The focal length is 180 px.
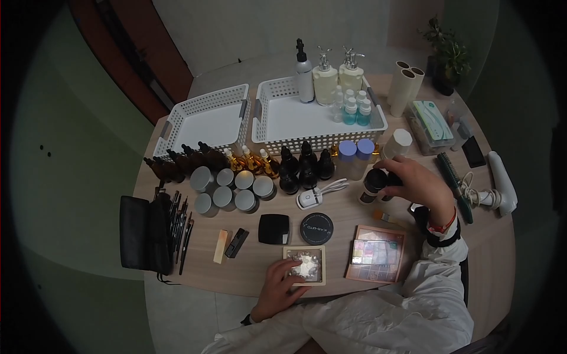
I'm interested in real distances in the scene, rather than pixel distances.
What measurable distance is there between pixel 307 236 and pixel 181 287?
1232 millimetres

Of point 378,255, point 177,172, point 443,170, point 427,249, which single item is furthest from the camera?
point 177,172

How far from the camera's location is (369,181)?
0.317 m

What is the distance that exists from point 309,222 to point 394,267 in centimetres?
22.2

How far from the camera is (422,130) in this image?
0.390 m

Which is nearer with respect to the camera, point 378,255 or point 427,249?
point 427,249

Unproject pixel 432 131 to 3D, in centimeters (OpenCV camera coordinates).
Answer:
(38.3, -10.1, 36.3)

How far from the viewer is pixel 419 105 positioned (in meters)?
0.408

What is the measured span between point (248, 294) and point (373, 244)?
0.333 meters

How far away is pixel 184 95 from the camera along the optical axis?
1.979m

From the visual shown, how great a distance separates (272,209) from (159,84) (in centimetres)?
210.0

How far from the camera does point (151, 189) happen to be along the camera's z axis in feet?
1.610

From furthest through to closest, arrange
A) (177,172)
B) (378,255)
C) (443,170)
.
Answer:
(177,172) > (443,170) > (378,255)

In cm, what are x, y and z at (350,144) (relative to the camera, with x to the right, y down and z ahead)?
(11.6, -4.7, 32.4)

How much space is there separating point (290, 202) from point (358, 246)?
18.5cm

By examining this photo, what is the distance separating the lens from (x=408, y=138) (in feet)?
1.141

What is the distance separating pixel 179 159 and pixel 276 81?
0.381m

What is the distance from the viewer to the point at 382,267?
1.014 ft

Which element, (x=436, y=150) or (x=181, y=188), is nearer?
(x=436, y=150)

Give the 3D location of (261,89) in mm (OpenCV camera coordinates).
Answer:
(-82, -251, 529)

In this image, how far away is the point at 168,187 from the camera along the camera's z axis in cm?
51.1

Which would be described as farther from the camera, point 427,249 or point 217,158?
point 217,158

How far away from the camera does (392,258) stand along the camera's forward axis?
1.010 ft
